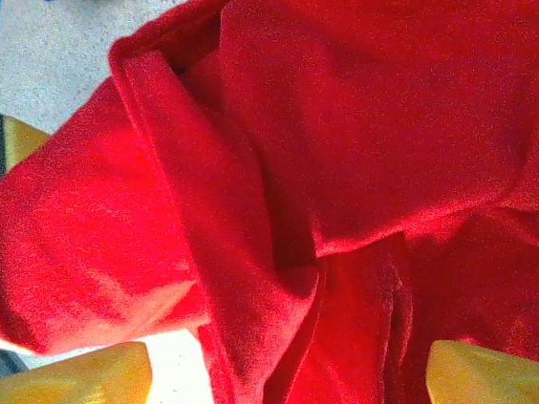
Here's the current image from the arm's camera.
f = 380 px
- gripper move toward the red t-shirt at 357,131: Right 21 mm, then up 46 mm, then forward 47 mm.
